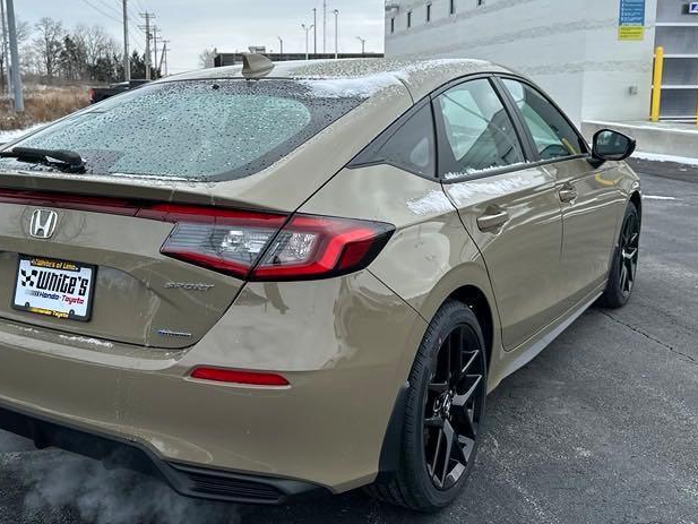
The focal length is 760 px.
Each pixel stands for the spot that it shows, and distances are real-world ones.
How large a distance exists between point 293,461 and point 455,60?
6.48 ft

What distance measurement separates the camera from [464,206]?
8.93 feet

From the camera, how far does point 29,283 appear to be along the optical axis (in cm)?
231

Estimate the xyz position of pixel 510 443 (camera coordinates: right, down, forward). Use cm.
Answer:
(66, 75, 328)

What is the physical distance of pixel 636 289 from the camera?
562 centimetres

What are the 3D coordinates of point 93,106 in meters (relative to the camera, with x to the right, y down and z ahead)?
(-1.12, -0.68, 3.18)

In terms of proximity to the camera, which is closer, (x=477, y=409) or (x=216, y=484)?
(x=216, y=484)

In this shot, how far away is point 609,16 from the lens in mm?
19007

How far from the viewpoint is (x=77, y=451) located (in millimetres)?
2259

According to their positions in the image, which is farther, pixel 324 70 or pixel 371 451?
pixel 324 70

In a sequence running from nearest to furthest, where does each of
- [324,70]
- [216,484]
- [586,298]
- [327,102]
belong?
[216,484], [327,102], [324,70], [586,298]

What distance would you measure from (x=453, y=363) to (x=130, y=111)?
61.8 inches

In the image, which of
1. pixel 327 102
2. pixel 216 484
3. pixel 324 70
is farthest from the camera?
pixel 324 70

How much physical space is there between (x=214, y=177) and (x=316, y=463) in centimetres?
87

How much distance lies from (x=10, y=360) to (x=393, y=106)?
1.52 m

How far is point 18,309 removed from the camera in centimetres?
234

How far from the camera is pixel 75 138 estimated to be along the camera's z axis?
271cm

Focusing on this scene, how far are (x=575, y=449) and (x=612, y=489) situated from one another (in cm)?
31

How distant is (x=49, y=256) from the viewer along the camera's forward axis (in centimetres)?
226

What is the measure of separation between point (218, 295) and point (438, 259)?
767 mm

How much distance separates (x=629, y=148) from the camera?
4.26 m

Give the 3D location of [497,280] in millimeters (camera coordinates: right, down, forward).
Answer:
(556, 65, 2938)

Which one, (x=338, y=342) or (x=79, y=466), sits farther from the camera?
(x=79, y=466)
